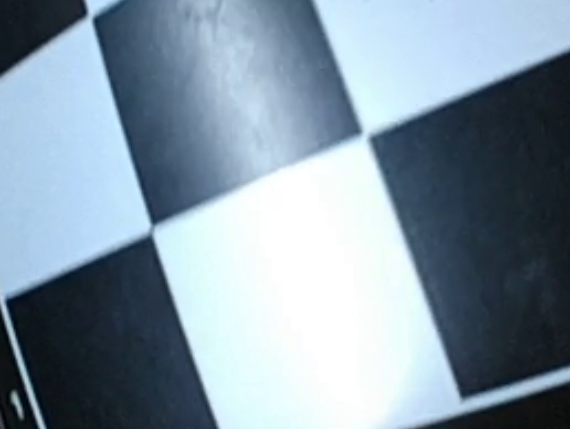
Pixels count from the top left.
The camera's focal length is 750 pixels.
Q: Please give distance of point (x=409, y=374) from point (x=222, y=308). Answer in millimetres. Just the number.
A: 27
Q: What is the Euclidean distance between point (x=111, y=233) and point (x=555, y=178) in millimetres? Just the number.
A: 62
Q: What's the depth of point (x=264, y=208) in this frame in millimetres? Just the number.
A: 96
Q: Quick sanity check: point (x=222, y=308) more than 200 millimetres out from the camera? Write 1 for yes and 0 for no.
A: 0
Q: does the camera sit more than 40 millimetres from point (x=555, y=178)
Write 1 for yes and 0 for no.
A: 1
